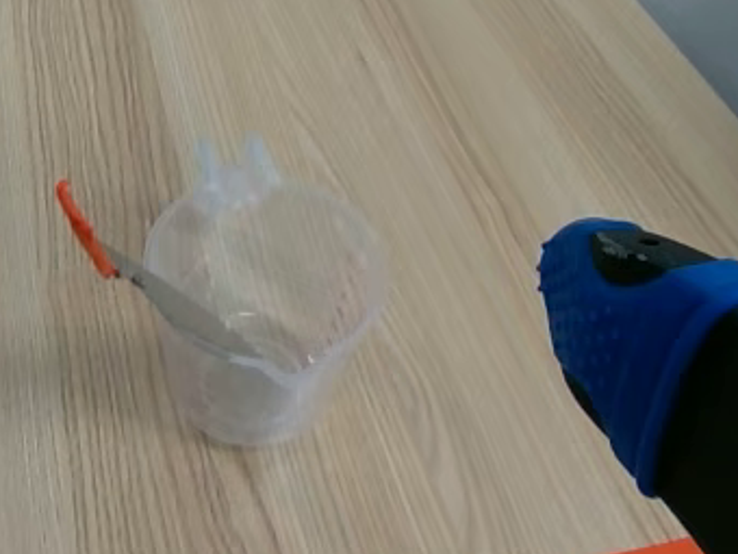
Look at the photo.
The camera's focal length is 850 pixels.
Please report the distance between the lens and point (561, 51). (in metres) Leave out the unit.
0.611
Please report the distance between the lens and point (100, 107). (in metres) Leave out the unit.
0.474
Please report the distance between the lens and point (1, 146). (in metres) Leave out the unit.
0.440
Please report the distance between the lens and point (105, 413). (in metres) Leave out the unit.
0.364
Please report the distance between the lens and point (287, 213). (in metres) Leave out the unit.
0.371
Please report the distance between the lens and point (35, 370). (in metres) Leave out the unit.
0.368
